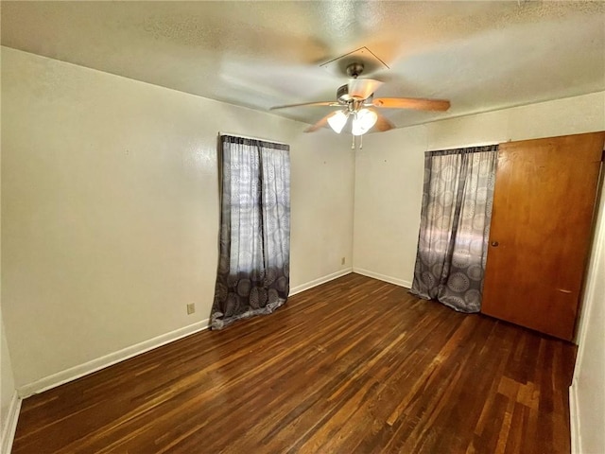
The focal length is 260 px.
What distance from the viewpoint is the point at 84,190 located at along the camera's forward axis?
1.99m

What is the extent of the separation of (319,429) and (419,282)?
2555 millimetres

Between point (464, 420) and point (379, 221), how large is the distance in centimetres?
281

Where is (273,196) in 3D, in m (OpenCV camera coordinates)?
(-0.35, -0.37, 3.10)

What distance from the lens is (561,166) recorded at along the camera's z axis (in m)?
2.46

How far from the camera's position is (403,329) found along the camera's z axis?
9.13 ft

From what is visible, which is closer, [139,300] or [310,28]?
[310,28]

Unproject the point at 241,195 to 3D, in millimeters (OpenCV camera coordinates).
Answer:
(-671, -348, 2838)

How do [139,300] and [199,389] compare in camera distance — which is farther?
[139,300]

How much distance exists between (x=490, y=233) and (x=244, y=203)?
281cm

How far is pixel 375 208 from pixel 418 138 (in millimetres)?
1178

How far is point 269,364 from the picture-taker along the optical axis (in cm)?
225

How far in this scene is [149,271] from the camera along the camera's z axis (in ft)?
7.79

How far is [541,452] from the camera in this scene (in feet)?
4.89

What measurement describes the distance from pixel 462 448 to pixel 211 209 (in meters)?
2.69

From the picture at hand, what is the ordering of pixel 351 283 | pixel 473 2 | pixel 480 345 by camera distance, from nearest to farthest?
pixel 473 2
pixel 480 345
pixel 351 283

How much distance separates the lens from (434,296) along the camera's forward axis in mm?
3447

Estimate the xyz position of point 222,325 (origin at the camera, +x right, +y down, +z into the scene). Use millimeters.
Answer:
(-865, 1069, 2793)

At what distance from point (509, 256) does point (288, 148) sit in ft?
9.16

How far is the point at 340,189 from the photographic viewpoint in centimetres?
415

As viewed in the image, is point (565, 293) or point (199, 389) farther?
point (565, 293)

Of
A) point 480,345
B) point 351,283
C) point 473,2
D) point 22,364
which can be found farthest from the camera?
point 351,283

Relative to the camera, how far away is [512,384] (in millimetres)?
2006
